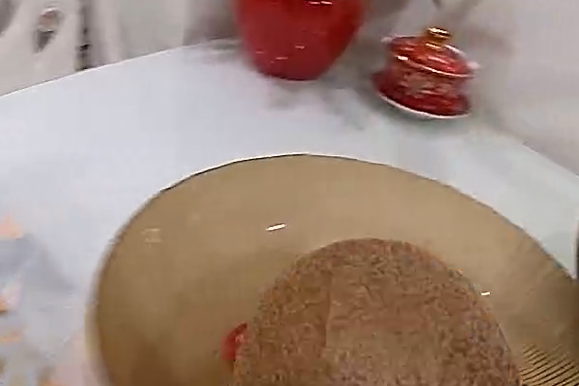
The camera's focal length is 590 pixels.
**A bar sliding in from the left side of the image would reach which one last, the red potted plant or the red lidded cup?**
The red lidded cup.

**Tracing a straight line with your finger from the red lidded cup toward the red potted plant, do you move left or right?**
Left.

